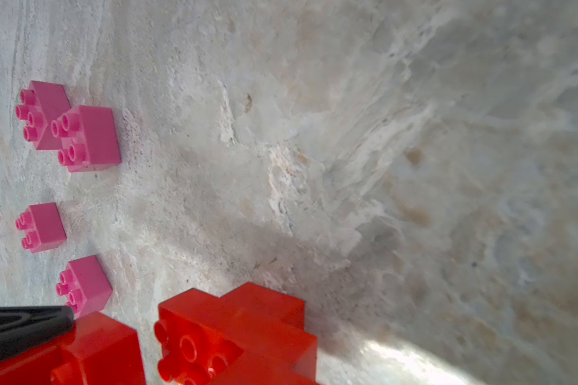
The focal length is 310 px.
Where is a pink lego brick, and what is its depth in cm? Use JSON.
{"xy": [39, 220], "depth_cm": 25.6}
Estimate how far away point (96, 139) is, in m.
0.183
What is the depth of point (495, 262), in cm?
8.9
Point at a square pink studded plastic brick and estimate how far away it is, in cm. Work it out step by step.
Location: (82, 127)
Edges: (61, 142), (115, 132)
Apparent span = sqrt((115 - 61)**2 + (142 - 132)**2) = 55 px
Real span ~ 3.4 cm
Depth = focal length * real span / apparent span = 310 * 3.4 / 55 = 19.2 cm
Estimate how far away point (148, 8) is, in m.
0.155
